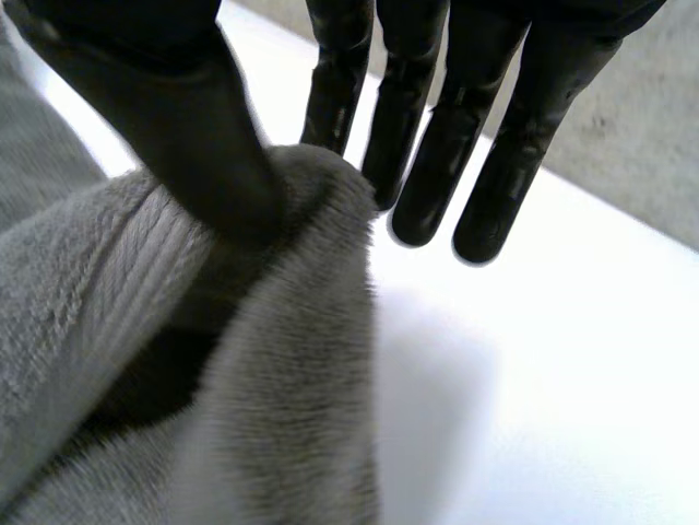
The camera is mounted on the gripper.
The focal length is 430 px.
**Question:** Which one is more distant from the lens: pixel (591,133) or pixel (525,388)?
**Answer:** pixel (591,133)

**Question:** Which one is more distant from the lens: pixel (568,403) or pixel (481,455)?
**Answer:** pixel (568,403)

**Question:** Which one is more distant from the lens: pixel (675,78) or pixel (666,315)?
**Answer:** pixel (675,78)

**Question:** Pixel (481,492) is how far from pixel (568,403) in centimetres? Roughly is fine.
**Answer:** 9 centimetres

**Question:** the depth at pixel (481,492) in centimetres? Roughly is fine.
**Answer:** 18 centimetres

**Question:** How far is pixel (525,388) from pixel (481,455) in centimetres? Roughly is fine.
**Answer:** 6 centimetres

**Question:** Can you estimate how far pixel (675,78) is from pixel (591,133) in centimetres? Roughly is fine.
**Answer:** 9 centimetres

